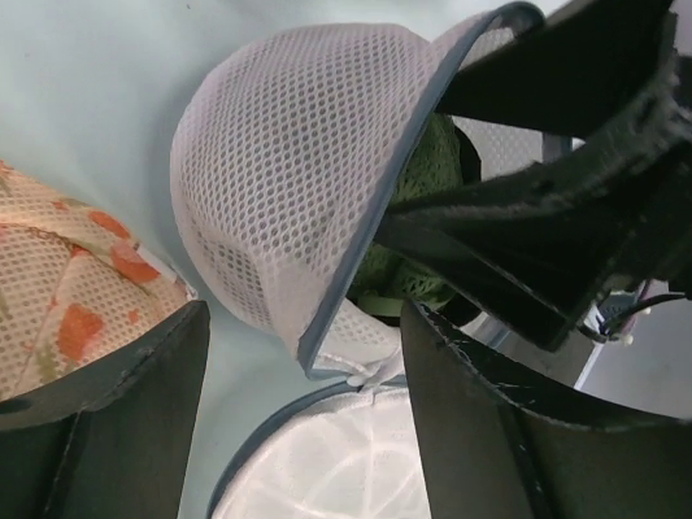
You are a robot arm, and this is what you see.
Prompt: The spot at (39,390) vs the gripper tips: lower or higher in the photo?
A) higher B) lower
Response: B)

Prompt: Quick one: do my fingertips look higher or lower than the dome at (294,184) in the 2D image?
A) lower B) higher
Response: A)

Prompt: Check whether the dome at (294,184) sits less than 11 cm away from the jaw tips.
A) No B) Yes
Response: B)

